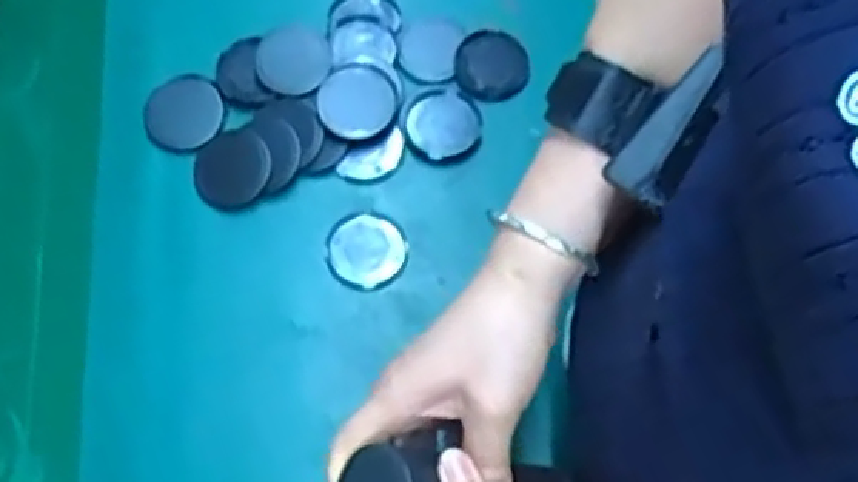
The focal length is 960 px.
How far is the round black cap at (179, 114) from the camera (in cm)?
64.1
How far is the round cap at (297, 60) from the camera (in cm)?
64.4
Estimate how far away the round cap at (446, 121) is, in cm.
62.9
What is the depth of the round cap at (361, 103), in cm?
62.1
